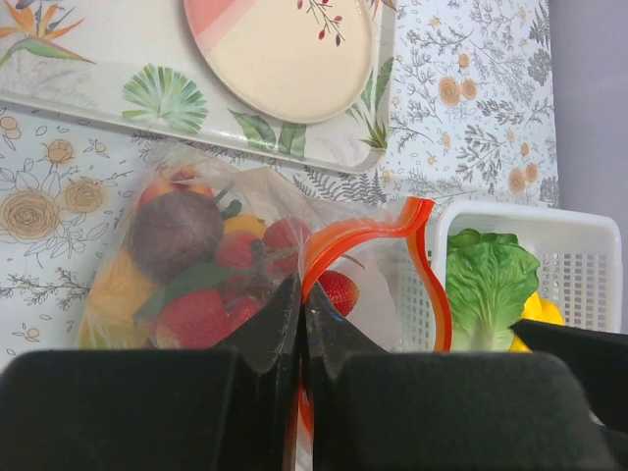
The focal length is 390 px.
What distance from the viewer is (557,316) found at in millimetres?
526

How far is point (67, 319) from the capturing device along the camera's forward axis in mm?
311

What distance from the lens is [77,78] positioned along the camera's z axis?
0.31 m

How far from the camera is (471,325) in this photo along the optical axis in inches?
16.40

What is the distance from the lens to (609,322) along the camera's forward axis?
51.8 cm

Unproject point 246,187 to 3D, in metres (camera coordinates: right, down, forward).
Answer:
(-0.057, -0.049, 0.373)

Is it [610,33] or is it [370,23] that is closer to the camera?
[370,23]

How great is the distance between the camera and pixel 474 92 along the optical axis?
0.54m

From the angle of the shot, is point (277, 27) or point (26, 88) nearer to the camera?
point (26, 88)

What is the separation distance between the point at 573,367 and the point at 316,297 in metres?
0.19

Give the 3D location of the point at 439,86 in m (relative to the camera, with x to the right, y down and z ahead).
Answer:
(0.175, -0.201, 0.505)

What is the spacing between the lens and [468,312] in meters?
0.41

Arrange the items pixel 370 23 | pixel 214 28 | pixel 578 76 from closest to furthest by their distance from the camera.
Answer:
pixel 214 28 → pixel 370 23 → pixel 578 76

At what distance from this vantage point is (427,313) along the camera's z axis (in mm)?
389

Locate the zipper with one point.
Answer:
(440, 298)

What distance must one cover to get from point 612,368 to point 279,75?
13.73 inches

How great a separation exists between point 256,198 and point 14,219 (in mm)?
197

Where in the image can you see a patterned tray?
(167, 97)

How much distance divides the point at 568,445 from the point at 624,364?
232 millimetres
